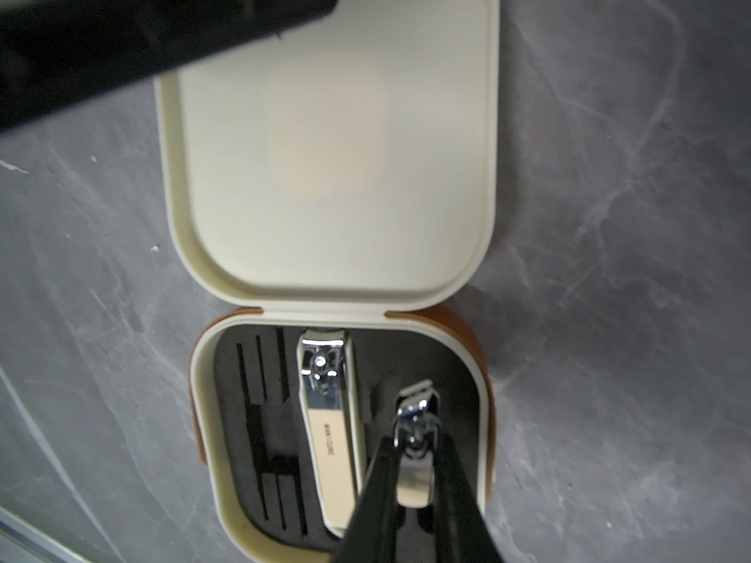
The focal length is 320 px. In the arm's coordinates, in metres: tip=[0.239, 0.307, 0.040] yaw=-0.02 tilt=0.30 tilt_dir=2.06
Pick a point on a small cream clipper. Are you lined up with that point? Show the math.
Small cream clipper: pixel (414, 472)
Going straight down, the gripper lands at: (401, 457)
Error right in the picture ≈ 0.005 m
Error up in the picture ≈ 0.003 m
Picture right, in the arm's axes = (cos(yaw), sin(yaw)) = (cos(-0.02), sin(-0.02)) = (1.000, -0.020)
Picture up, in the arm's axes = (-sin(yaw), cos(yaw)) = (0.020, 1.000)
Move = error right * picture right + error up * picture up = 0.005 * (1.000, -0.020) + 0.003 * (0.020, 1.000) = (0.005, 0.003) m
Goal = tip + move = (0.239, 0.307) + (0.005, 0.003) = (0.244, 0.310) m
Distance to move = sqrt(0.005^2 + 0.003^2) = 0.006 m
Lined up (within 0.02 m)? 0.006 < 0.02, so yes
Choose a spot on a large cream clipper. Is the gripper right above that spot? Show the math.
Large cream clipper: pixel (332, 439)
Going straight down, the gripper lands at: (401, 457)
Error right in the picture ≈ -0.027 m
Error up in the picture ≈ -0.009 m, ignoring height (the point only appears above the landing spot because of the viewpoint)
Picture right, in the arm's axes = (cos(yaw), sin(yaw)) = (cos(-0.02), sin(-0.02)) = (1.000, -0.020)
Picture up, in the arm's axes = (-sin(yaw), cos(yaw)) = (0.020, 1.000)
Move = error right * picture right + error up * picture up = -0.027 * (1.000, -0.020) + (-0.009) * (0.020, 1.000) = (-0.027, -0.008) m
Goal = tip + move = (0.239, 0.307) + (-0.027, -0.008) = (0.212, 0.299) m
Distance to move = sqrt((-0.027)^2 + (-0.008)^2) = 0.028 m
Lined up (within 0.02 m)? 0.028 >= 0.02, so no
